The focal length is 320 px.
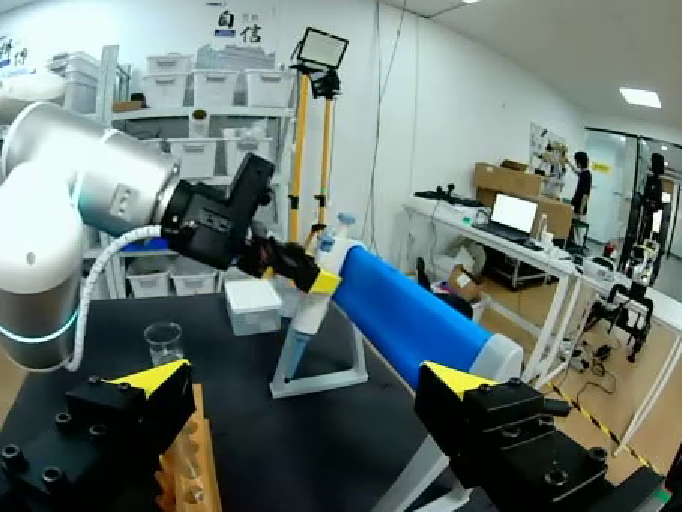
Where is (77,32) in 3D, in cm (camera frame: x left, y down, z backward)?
(193.1, -173.2, -129.0)

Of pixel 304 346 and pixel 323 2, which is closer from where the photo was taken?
pixel 304 346

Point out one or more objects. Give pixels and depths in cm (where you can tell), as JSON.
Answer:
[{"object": "beaker", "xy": [162, 343]}, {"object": "rack", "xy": [197, 506], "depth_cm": 19.3}]

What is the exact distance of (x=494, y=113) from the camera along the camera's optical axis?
305.4 cm

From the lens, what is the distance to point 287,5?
1916mm

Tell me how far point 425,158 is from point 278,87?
5.485 feet

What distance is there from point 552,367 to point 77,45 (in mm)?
4136

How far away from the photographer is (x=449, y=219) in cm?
212.3

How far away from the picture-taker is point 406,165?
2802 mm

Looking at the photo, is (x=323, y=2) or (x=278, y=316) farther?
(x=323, y=2)

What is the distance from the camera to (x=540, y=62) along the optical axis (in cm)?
273.3

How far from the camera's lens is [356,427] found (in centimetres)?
41.8

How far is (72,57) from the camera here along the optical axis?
3.474 feet

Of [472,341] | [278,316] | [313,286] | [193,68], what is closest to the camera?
[472,341]

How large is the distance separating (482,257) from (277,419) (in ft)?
9.685

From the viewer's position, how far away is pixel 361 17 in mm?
2171

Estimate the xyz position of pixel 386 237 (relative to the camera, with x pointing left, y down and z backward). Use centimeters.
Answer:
(-43.0, -16.8, -295.1)

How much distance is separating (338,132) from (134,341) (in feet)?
7.471
